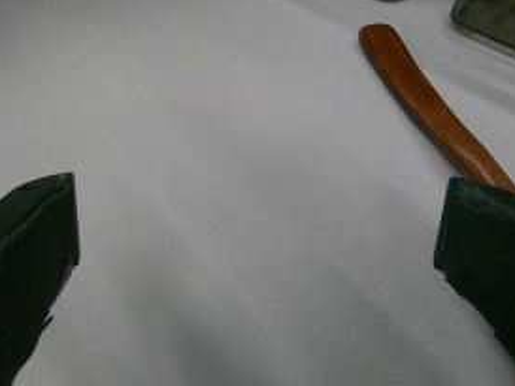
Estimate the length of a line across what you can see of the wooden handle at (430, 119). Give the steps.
Actual size: about 1.3 cm
Edges: (419, 128), (448, 106)
Apparent size = sqrt((448 - 419)^2 + (128 - 106)^2) = 36 px
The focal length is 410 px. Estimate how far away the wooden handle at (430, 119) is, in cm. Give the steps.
Distance = focal length * actual size / apparent size = 410 * 1.3 / 36 = 14.8 cm
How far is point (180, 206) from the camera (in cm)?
14.3
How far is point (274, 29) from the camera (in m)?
0.201
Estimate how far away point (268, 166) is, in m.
0.150
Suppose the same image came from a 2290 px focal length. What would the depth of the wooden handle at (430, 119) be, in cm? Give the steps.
Distance = focal length * actual size / apparent size = 2290 * 1.3 / 36 = 82.7 cm
